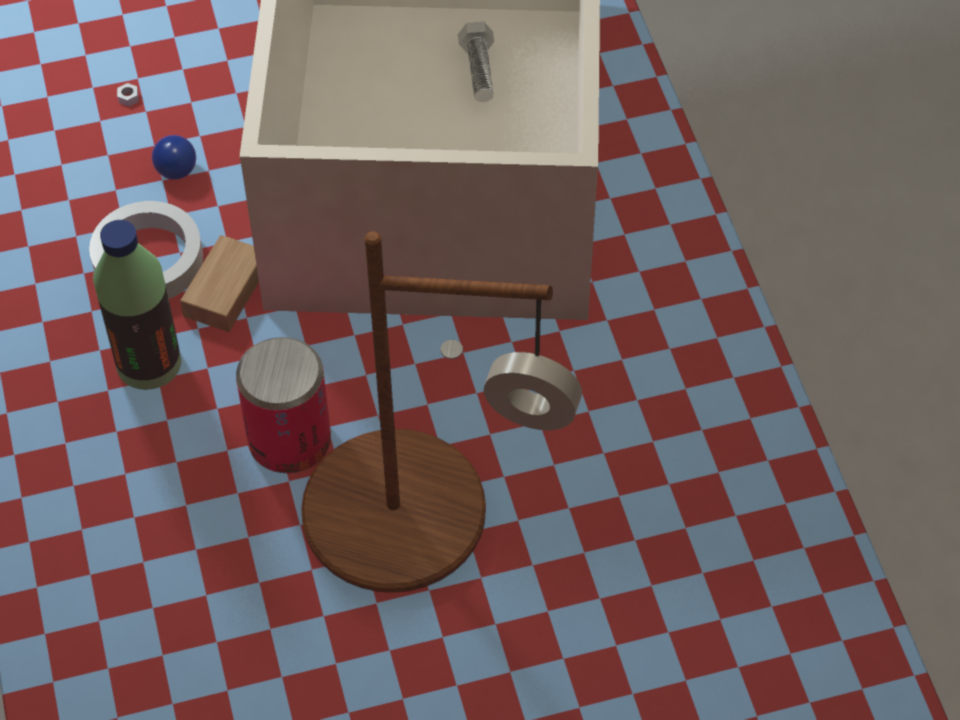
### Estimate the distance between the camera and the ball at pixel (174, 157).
1.98 meters

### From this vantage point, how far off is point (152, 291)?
1.77 meters

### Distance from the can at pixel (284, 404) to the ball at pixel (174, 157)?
0.36 meters

